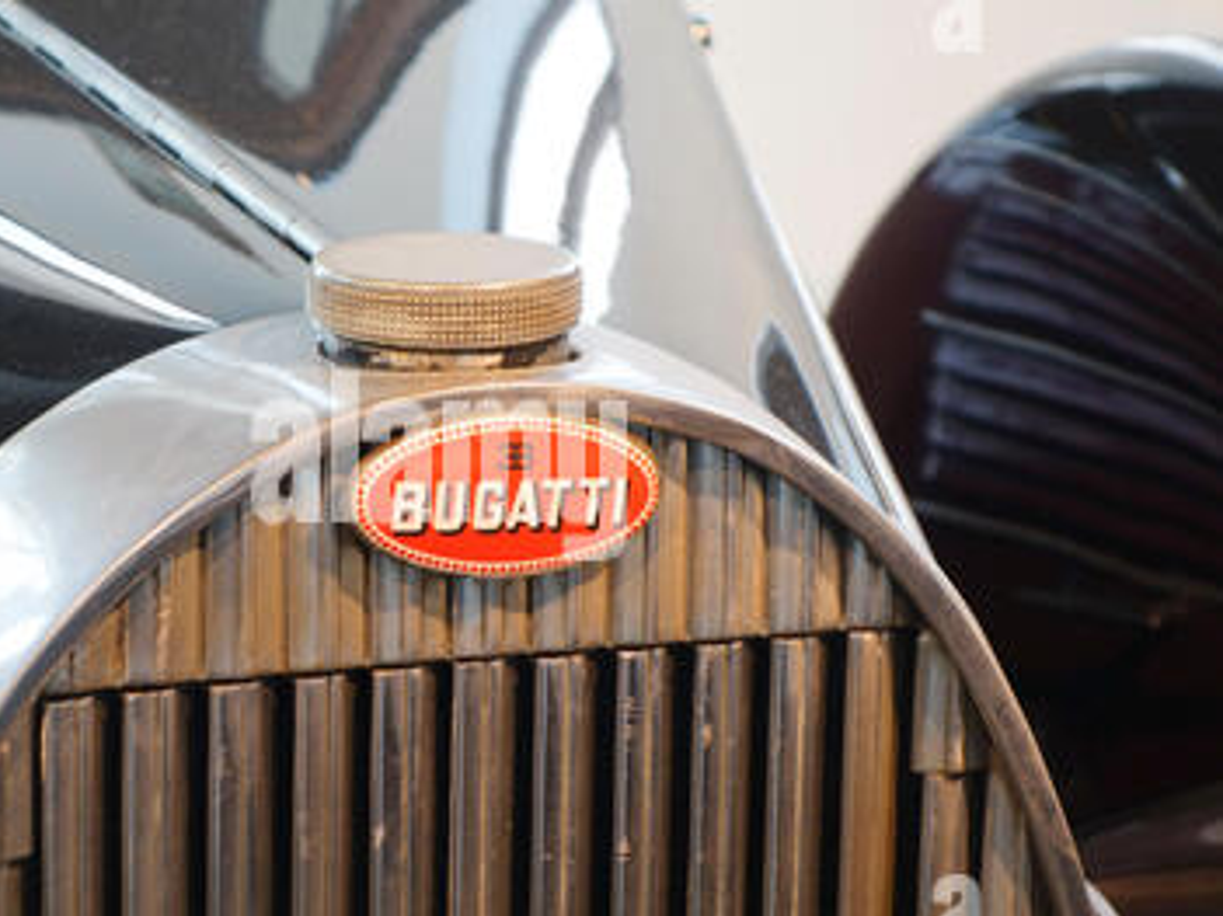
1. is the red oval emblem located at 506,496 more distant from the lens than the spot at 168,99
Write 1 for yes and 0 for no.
0
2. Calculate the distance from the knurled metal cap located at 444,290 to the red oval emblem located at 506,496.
They're about 6.0 cm apart.
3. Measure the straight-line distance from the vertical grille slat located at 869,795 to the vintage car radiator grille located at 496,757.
Estimated: 12.1 cm.
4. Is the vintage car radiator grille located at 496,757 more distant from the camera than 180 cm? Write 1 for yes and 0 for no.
0
